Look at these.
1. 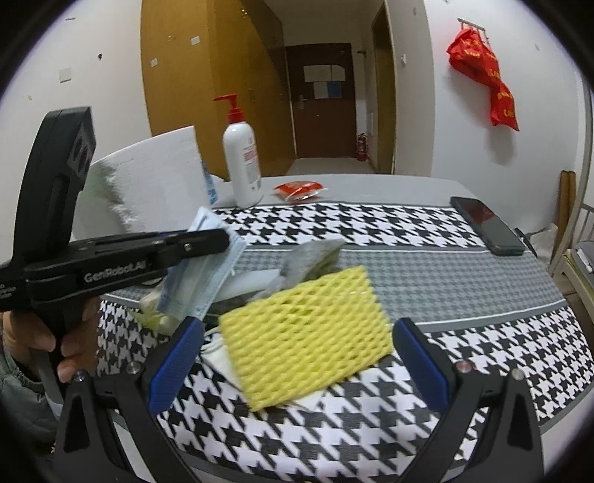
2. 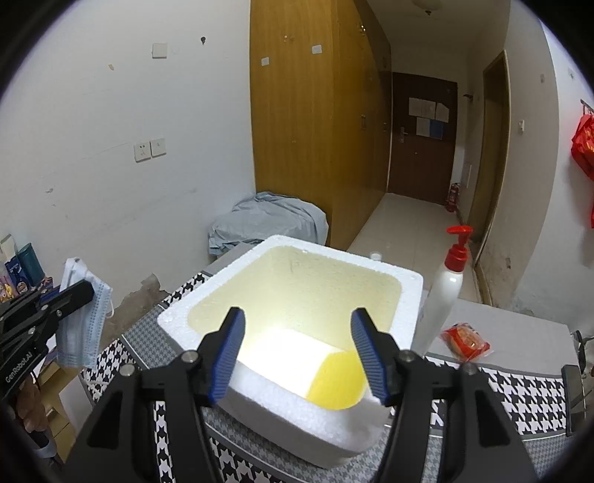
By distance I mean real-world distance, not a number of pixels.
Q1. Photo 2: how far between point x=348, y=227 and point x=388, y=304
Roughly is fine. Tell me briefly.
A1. About 1702 mm apart.

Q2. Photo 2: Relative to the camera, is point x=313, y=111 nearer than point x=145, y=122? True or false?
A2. False

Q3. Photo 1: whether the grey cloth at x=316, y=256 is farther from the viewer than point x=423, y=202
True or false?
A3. False

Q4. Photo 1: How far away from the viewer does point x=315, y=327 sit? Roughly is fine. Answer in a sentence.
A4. Point x=315, y=327 sits about 140 mm away.

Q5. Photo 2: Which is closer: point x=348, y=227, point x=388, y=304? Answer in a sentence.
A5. The nearer one is point x=388, y=304.

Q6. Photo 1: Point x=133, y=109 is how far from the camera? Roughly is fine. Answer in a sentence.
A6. It's about 1019 mm away.

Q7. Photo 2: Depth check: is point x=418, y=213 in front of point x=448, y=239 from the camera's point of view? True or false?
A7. False

